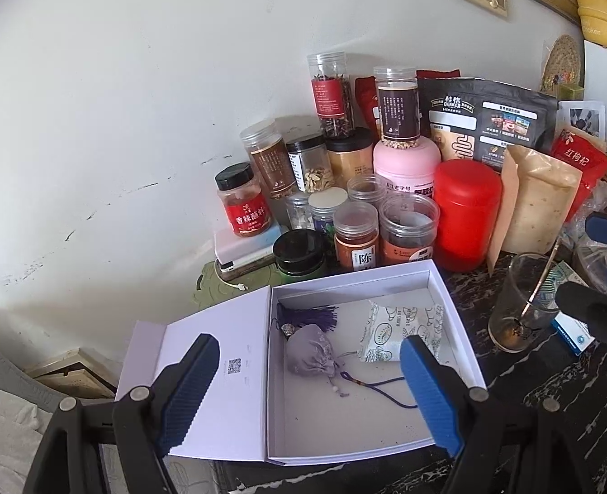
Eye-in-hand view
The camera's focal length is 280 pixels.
the tall red plastic canister at pixel (466, 213) depth from viewpoint	32.2 cm
closest to lens, the shallow white cardboard box at pixel (459, 324) or the dark purple tassel at pixel (310, 317)	the shallow white cardboard box
the lilac fabric sachet pouch at pixel (312, 351) camera range	31.0 cm
the pink tub at pixel (405, 161) depth estimate	36.6 cm
the white printed paper packet at pixel (398, 331) range from camera	29.6 cm
the tan kraft pouch at pixel (536, 202) z distance from camera	28.9 cm
distance from camera to the spot at (274, 464)	24.2 cm
